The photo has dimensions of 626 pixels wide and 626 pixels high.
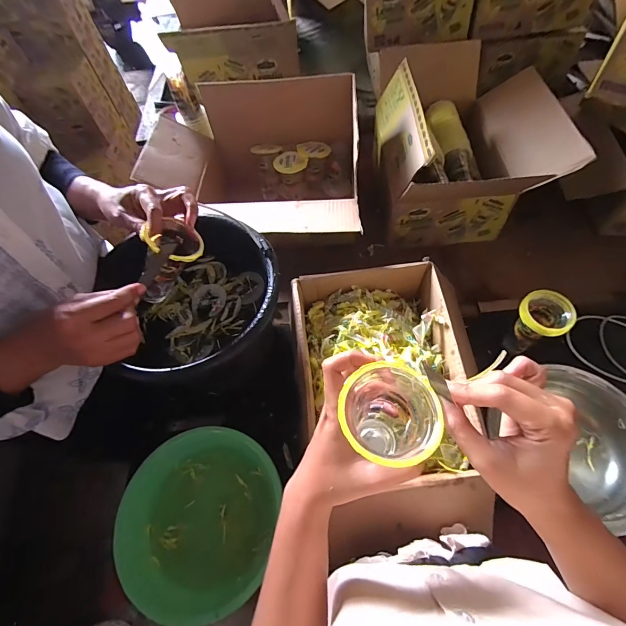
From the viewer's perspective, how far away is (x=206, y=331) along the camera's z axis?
541 mm

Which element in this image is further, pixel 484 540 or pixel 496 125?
pixel 496 125

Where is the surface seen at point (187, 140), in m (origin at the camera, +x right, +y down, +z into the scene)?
(-0.286, -0.392, 0.769)

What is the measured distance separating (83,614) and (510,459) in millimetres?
1493

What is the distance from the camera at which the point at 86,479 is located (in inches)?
44.74

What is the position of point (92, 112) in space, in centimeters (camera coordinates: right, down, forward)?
(-96.7, -87.8, 148.6)

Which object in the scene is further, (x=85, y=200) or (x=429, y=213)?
(x=429, y=213)

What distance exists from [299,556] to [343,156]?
77.0cm

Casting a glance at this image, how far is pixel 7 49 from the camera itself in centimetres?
137.4

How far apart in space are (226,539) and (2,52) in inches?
77.64

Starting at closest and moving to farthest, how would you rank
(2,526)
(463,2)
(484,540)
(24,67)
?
(484,540) < (463,2) < (2,526) < (24,67)

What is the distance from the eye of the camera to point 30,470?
986mm

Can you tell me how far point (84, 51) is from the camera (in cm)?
150.8

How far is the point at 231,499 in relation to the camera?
52.5 centimetres

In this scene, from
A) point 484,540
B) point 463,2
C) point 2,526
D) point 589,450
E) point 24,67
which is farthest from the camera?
point 24,67

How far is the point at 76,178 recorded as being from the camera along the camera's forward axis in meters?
0.501

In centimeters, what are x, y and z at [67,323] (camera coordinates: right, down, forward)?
(-23.2, 1.0, 32.0)

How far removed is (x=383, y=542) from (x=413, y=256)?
0.548m

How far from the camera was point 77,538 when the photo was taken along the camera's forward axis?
3.604 feet

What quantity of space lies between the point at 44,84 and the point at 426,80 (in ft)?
5.606

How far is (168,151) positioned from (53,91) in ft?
4.544

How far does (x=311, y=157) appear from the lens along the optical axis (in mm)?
768

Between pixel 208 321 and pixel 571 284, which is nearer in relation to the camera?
pixel 208 321
